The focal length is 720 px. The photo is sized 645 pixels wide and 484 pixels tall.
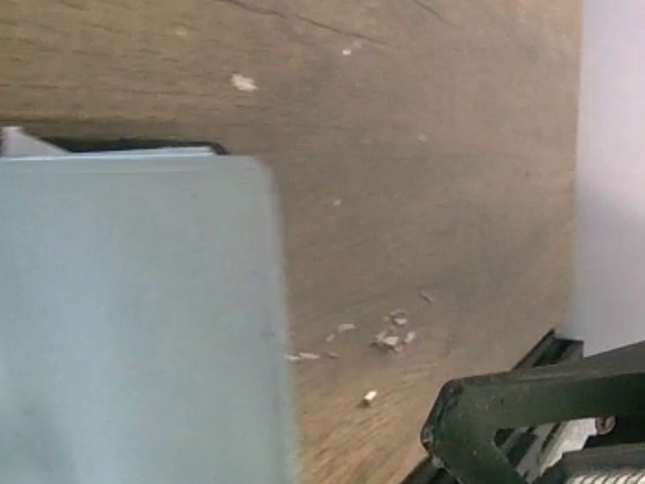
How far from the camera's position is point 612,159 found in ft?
2.088

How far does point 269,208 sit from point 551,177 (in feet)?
1.234

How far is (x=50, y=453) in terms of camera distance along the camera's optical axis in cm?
12.8

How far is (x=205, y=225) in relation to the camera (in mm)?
165

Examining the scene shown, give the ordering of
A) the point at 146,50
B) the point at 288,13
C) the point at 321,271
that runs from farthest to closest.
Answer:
the point at 321,271
the point at 288,13
the point at 146,50

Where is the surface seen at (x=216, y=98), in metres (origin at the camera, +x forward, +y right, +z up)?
(0.184, -0.026, 0.036)

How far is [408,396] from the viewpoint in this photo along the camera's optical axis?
30.2 cm

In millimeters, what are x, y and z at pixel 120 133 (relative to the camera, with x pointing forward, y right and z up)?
(155, -43, 23)

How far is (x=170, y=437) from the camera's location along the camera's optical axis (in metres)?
0.157

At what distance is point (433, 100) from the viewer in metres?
0.314

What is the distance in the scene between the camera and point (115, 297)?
13.9 cm

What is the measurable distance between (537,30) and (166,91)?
0.362 m

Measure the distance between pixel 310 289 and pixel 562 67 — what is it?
1.287 ft

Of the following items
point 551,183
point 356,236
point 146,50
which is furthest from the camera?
point 551,183

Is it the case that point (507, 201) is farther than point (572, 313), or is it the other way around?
point (572, 313)

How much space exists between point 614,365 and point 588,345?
1.811 feet

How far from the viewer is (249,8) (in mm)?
196

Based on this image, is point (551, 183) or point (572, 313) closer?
point (551, 183)

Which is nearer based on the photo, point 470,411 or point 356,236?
point 470,411

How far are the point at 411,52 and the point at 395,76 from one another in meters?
0.018

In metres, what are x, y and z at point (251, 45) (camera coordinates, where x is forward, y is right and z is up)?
(0.197, -0.019, 0.052)

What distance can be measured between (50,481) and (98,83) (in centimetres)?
7.9

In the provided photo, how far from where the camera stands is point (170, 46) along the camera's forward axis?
0.553 feet
